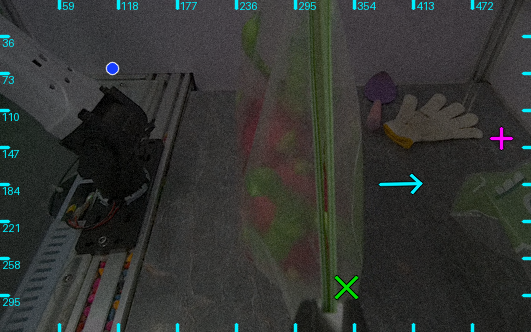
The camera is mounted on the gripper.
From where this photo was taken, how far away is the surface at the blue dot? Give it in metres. 0.743
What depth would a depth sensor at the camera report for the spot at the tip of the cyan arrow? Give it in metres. 0.497
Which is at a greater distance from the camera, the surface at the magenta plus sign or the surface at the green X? surface at the magenta plus sign
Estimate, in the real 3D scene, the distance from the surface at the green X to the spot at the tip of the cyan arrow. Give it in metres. 0.452
